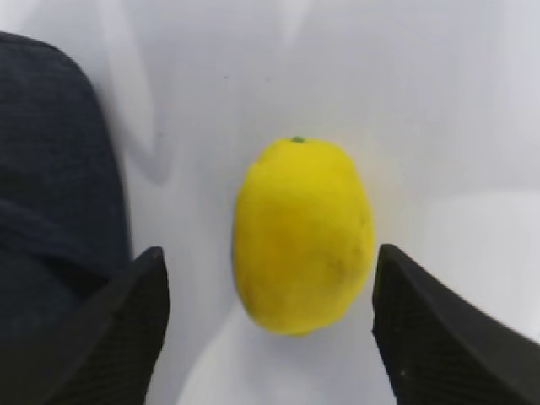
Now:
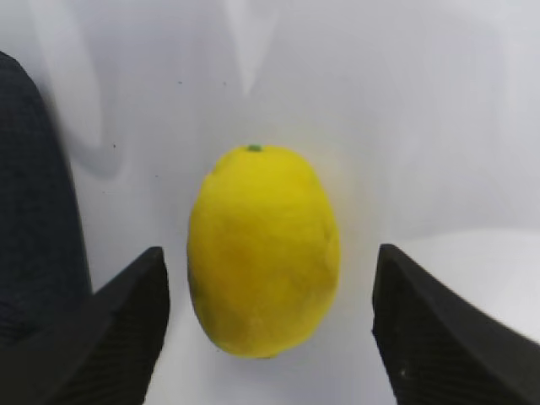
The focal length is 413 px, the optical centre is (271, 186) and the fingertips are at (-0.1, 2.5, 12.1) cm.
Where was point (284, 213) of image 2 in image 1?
[323, 200]
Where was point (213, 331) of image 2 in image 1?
[251, 307]
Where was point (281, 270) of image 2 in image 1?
[318, 252]
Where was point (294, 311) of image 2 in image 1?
[328, 291]
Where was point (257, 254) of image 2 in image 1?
[298, 238]
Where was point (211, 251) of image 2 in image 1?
[254, 233]
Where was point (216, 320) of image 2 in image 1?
[255, 297]
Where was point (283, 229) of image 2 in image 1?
[322, 213]
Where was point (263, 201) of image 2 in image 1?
[306, 189]
